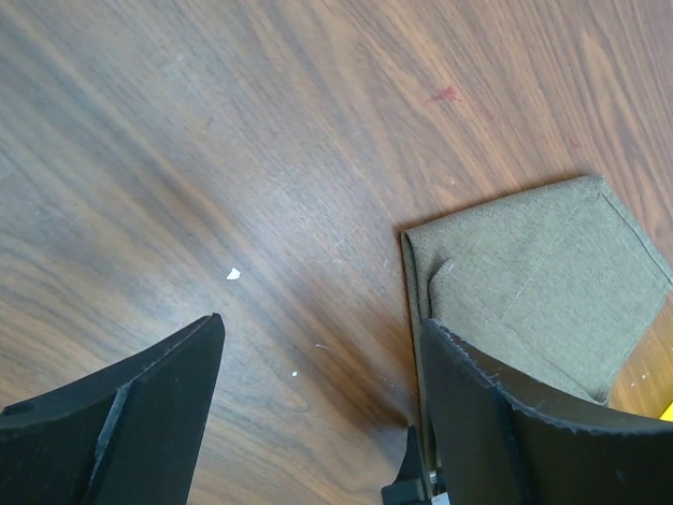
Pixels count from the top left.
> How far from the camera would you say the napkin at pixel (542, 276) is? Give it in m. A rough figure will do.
0.37 metres
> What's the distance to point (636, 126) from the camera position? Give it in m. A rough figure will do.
0.37 metres
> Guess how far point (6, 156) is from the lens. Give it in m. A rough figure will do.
0.21 metres
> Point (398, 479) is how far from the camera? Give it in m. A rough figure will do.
0.27 metres
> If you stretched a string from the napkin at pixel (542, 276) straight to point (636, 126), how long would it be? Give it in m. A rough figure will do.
0.16 metres
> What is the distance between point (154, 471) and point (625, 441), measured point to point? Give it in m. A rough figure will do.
0.09 metres
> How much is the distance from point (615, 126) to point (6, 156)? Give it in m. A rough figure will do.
0.44 metres
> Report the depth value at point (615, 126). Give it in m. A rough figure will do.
0.36 metres
